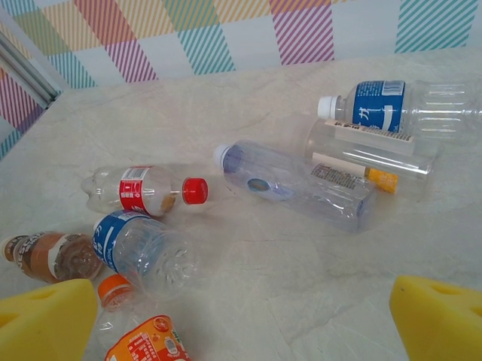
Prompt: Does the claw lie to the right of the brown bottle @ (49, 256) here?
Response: yes

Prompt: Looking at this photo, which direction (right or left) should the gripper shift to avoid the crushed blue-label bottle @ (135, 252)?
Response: right

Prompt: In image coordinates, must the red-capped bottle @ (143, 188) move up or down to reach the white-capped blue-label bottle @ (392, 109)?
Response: up

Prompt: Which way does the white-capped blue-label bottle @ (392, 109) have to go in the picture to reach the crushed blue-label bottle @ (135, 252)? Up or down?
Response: down

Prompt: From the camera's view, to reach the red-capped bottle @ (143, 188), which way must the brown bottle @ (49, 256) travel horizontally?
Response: right

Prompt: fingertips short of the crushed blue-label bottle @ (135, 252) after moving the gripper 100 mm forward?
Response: yes

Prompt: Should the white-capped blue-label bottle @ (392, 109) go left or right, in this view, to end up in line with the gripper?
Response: left

